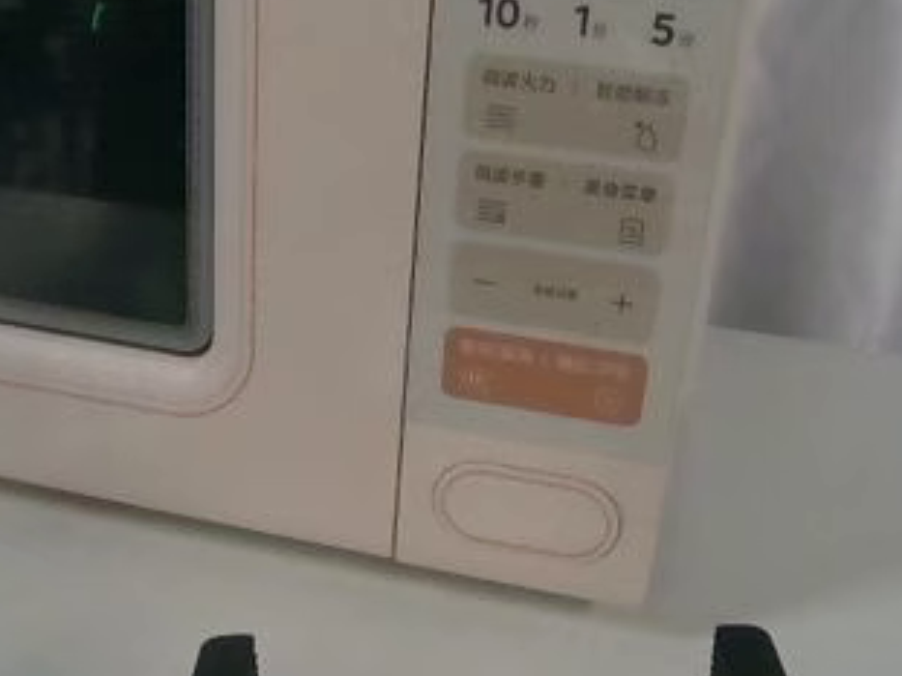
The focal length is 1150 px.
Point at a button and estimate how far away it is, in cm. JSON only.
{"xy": [543, 512], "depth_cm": 34.9}
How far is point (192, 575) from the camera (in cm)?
37.4
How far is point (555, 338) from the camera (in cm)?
32.6
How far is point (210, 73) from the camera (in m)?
0.326
